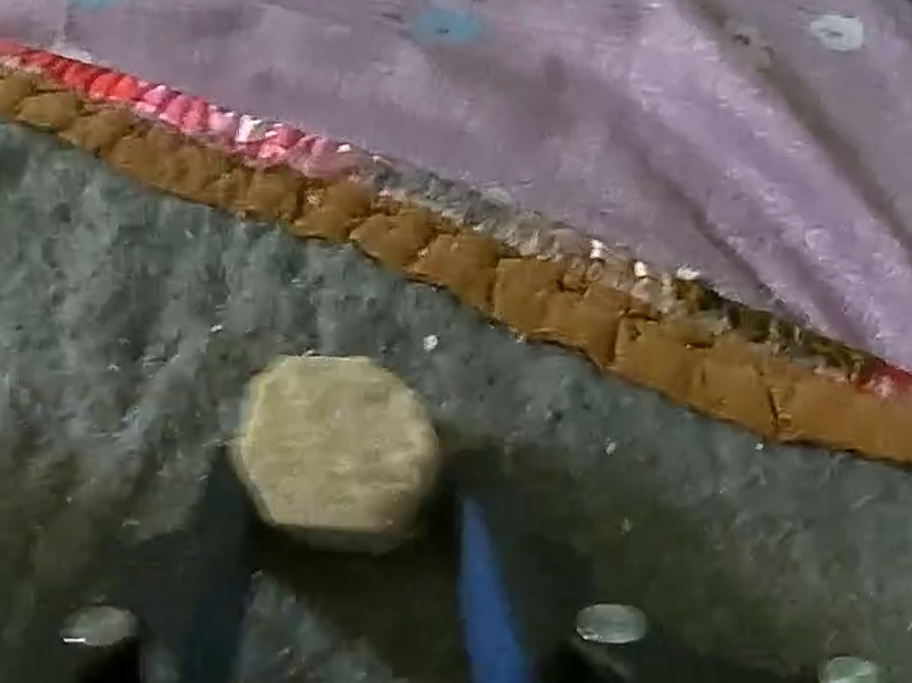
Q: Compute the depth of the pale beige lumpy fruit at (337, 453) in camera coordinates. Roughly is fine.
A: around 11 centimeters
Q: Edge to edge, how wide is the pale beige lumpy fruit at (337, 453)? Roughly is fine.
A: around 3 centimeters
